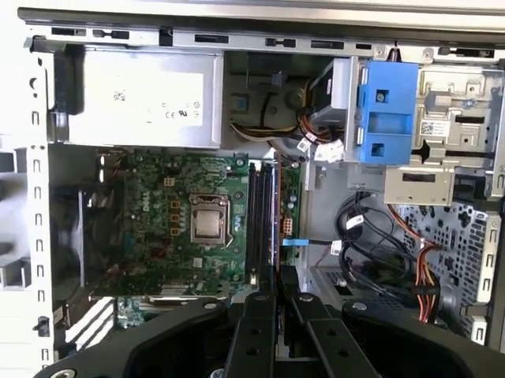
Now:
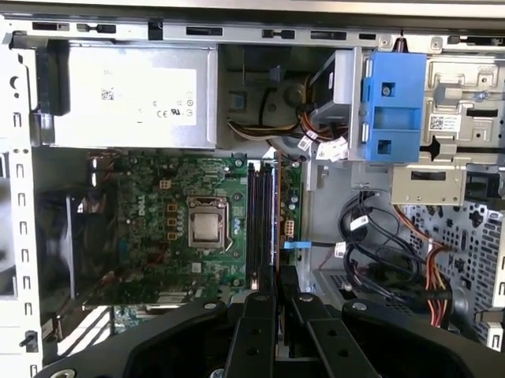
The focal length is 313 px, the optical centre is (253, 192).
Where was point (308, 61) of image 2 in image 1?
[308, 67]
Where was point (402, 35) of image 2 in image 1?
[395, 45]
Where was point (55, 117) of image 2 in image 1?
[70, 116]
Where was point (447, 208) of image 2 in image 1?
[438, 209]
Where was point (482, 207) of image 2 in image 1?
[470, 208]
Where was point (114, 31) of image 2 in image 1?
[127, 37]
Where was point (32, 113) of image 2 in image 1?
[49, 112]
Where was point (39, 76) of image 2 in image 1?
[56, 78]
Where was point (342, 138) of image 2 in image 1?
[339, 140]
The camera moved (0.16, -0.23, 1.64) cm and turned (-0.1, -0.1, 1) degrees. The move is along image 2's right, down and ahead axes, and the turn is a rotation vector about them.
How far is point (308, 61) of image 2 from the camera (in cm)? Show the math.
Same point in image 1: (308, 67)
Lens distortion: small
With the camera's turn undone = (308, 67) rotated by (0.1, 0.1, -1) degrees = (306, 65)
Disparity in y = 65 − 61 = 4 px, too small to triangulate
Depth by eye ≈ 29.6 cm
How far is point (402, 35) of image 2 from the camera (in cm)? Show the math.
Same point in image 1: (395, 45)
Lens distortion: small
With the camera's turn undone = (395, 45) rotated by (0.1, 0.1, -1) degrees = (393, 42)
Disparity in x = 393 − 402 = -9 px, too small to triangulate
Depth by eye ≈ 23.2 cm
